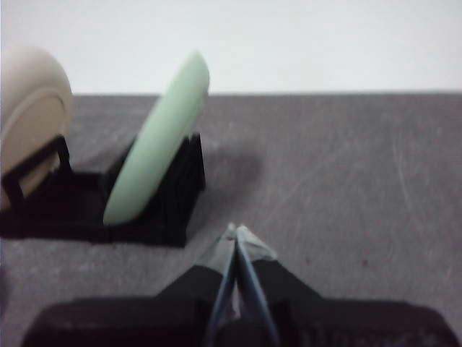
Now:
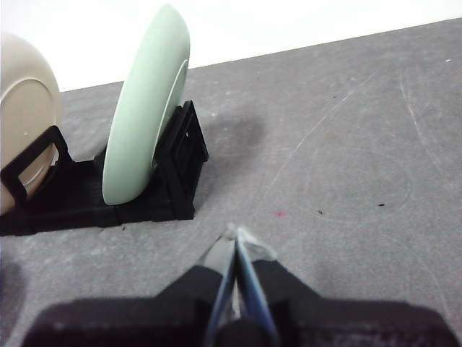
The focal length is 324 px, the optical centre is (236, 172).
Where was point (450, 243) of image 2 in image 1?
hidden
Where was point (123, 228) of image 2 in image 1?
[113, 248]
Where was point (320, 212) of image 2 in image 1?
[307, 261]
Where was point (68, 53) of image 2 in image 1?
[81, 61]
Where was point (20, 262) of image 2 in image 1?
[5, 266]
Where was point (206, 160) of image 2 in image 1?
[203, 189]
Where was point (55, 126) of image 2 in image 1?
[62, 137]
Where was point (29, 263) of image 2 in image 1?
[14, 269]
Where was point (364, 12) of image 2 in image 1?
[368, 72]
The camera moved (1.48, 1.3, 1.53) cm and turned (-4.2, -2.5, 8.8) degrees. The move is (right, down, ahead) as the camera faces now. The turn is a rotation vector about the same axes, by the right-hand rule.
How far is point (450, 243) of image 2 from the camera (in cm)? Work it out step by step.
Match in image 1: hidden, so can't triangulate
Estimated depth ≈ 24.3 cm
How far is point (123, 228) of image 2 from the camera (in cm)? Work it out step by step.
Match in image 1: (113, 248)
Lens distortion: small
With the camera's turn undone = (113, 248) rotated by (4.2, 2.5, -8.8) degrees = (142, 239)
Shift in x = 142 - 123 = 19 px
Pixels from centre = 142 - 236 = -94 px
Depth = (focal length × move right - pixels from centre × move ahead) / shift = (324 × 1.48 - (-94) × 1.53) / 19 = (479.52 - (-143.82)) / 19 = 623.34 / 19 = 32.8 cm
